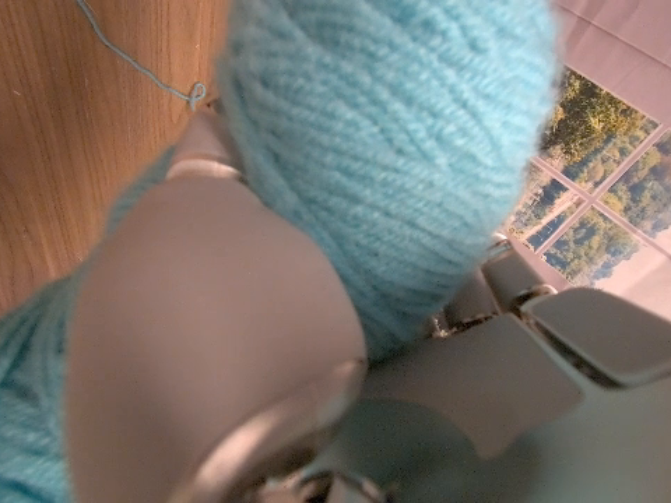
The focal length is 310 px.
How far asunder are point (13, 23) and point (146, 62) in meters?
0.102

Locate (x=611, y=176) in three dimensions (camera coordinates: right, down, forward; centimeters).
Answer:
(41.4, -10.3, 42.8)

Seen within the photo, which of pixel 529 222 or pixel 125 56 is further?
pixel 529 222

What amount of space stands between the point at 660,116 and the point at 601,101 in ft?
0.235

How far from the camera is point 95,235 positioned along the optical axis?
1.498ft

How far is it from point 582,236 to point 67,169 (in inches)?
28.03

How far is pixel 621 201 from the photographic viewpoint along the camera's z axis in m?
0.429

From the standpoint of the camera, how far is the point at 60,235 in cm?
42.3

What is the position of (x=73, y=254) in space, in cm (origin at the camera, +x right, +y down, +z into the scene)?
(-34.4, 0.5, 45.1)

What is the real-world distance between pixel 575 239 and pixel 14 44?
0.708m

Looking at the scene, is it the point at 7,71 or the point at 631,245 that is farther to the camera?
the point at 631,245

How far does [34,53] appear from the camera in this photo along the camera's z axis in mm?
307

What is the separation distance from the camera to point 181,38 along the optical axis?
380mm

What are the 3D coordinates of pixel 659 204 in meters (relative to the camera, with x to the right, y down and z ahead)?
(0.465, -0.062, 0.403)

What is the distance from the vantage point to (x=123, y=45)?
1.143ft

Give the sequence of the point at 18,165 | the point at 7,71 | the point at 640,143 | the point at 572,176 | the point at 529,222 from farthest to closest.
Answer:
the point at 529,222
the point at 572,176
the point at 640,143
the point at 18,165
the point at 7,71

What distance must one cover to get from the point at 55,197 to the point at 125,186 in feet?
0.230

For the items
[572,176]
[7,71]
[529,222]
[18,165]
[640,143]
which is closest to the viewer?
[7,71]

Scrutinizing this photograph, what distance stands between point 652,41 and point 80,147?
701 mm

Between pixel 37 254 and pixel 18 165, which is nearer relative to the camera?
pixel 18 165

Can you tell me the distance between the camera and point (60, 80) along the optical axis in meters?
0.331

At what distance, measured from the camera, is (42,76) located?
32.0 centimetres

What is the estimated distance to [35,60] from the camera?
0.311 meters
